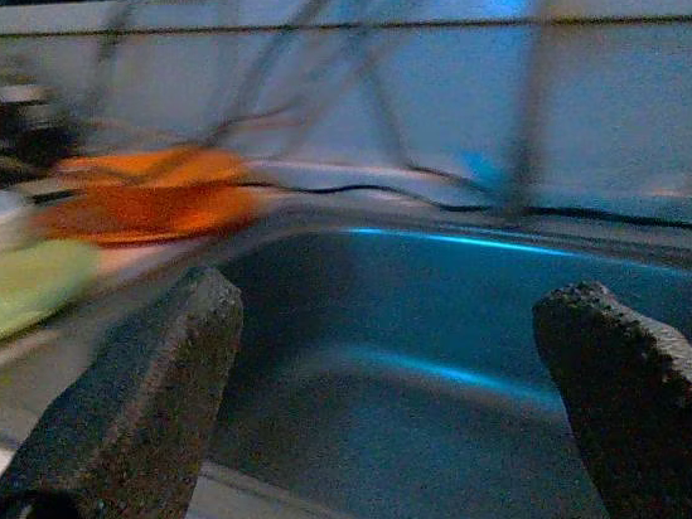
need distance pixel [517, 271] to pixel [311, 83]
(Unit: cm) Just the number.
31.3
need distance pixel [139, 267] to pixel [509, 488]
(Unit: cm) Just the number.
35.9
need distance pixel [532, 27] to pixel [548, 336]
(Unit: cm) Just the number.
46.2
